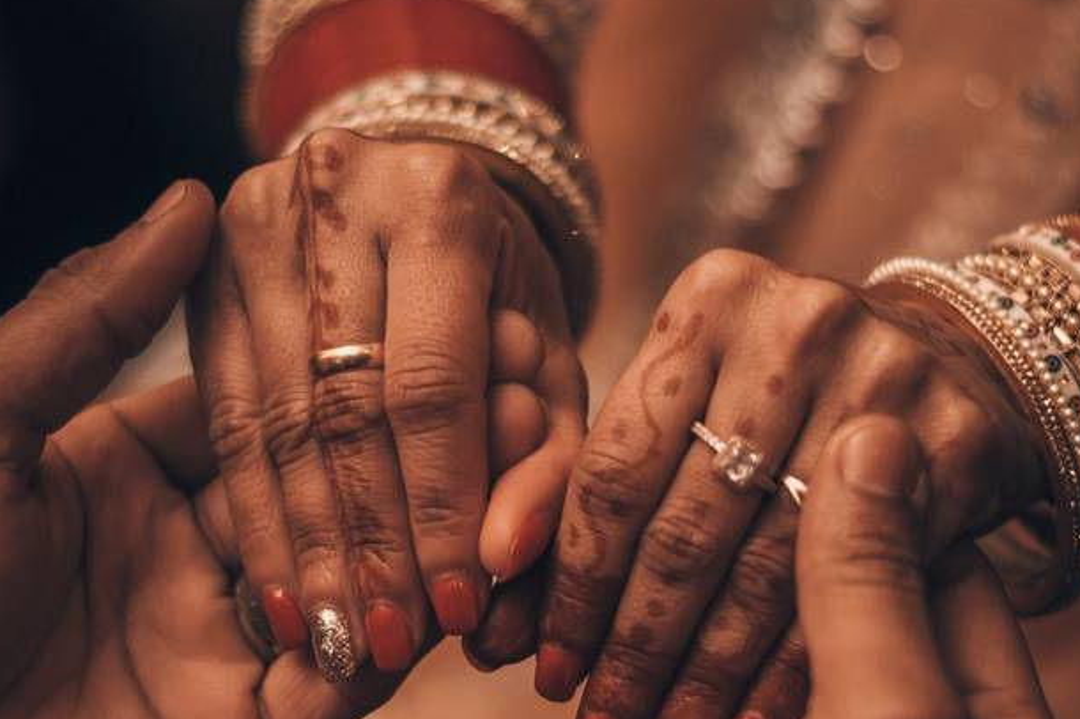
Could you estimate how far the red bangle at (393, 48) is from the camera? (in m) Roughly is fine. 0.44 m
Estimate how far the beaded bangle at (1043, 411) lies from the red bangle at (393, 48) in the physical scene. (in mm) 162 mm
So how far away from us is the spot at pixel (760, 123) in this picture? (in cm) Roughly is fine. 56 cm
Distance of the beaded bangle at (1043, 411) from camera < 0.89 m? yes
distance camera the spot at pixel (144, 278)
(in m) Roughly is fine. 0.37 m
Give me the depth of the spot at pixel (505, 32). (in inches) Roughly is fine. 18 in
